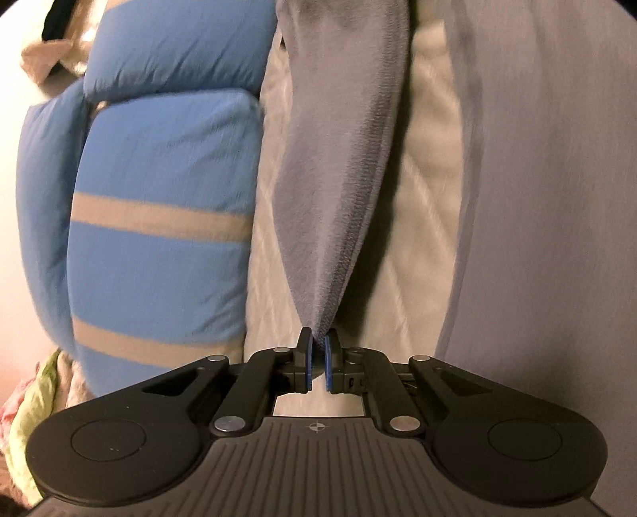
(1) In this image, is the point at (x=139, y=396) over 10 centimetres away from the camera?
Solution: No.
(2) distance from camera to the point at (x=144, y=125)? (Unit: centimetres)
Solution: 31 centimetres or so.
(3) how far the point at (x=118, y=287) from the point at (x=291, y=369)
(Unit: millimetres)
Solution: My estimate is 357 millimetres.
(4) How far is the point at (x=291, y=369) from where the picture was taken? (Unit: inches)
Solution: About 4 inches from the camera.
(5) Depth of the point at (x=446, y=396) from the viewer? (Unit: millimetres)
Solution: 67 millimetres, roughly.
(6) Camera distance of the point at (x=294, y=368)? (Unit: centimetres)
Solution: Maybe 10 centimetres.
